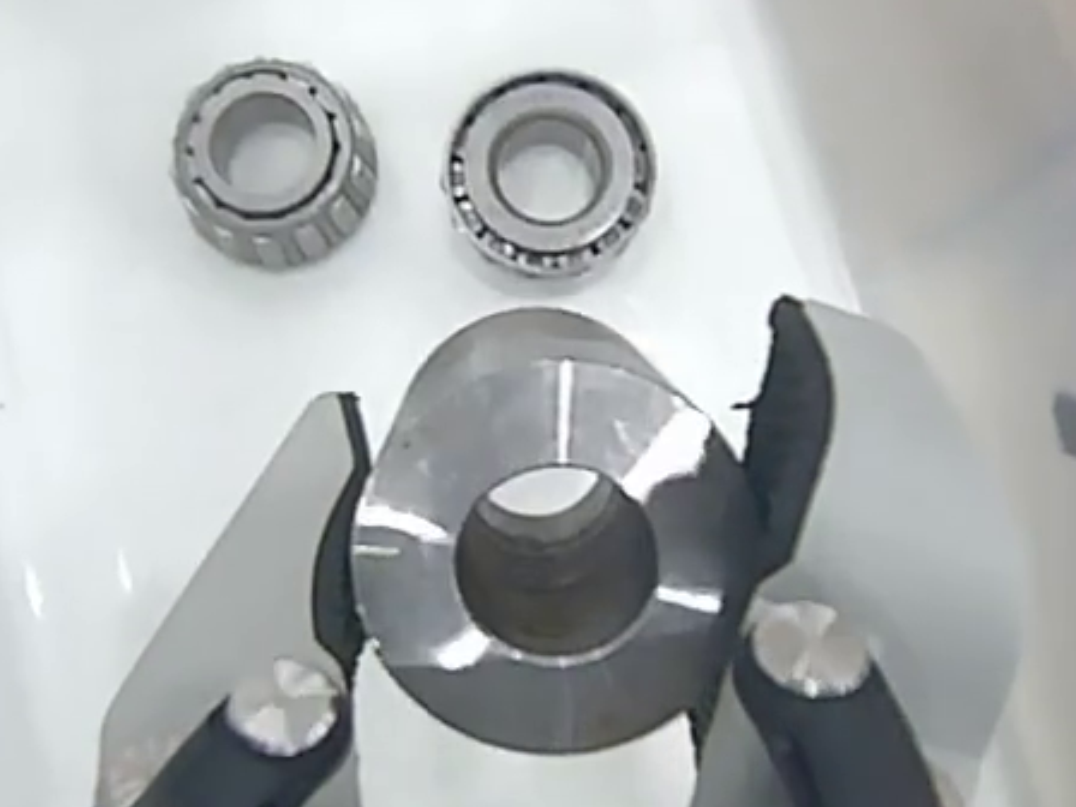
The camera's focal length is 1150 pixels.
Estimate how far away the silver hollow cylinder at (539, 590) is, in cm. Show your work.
Real size ≈ 4.0 cm
Endpoints: (489, 743), (623, 342)
Apparent size = √((623 − 489)² + (743 − 342)²) = 423 px
Depth = focal length × real size / apparent size = 1150 × 4.0 / 423 = 10.9 cm
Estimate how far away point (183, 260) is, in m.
0.221
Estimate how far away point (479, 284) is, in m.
0.220
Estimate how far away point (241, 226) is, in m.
0.207
